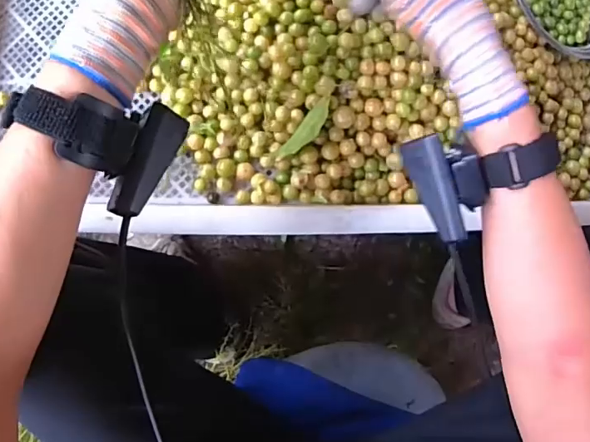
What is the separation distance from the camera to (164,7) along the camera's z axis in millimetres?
265

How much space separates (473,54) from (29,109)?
0.256 m

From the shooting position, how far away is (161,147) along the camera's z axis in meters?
0.296

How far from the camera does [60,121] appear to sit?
0.235 metres

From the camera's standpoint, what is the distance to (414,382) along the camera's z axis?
0.589 meters

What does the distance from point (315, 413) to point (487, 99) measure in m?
0.417

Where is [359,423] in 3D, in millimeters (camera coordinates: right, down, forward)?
(79, 242, 576)

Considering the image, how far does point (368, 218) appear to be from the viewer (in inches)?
17.91

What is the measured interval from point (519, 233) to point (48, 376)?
0.317m

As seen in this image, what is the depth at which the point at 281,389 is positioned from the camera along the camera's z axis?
575mm

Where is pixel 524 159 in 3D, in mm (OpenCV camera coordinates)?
(144, -36, 296)

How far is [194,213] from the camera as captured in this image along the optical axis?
17.14 inches

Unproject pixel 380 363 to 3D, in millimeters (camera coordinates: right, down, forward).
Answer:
(103, 171, 594)

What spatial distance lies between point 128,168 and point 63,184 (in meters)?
0.049

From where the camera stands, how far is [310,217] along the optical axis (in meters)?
0.445

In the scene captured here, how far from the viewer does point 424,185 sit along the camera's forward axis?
31.2cm

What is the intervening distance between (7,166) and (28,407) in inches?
7.12
